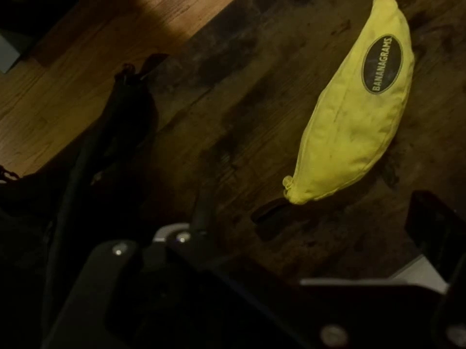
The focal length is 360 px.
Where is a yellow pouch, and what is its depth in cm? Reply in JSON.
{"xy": [351, 127], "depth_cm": 32.8}
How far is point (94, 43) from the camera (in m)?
1.070
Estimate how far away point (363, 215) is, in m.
0.405
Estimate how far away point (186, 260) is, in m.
0.104
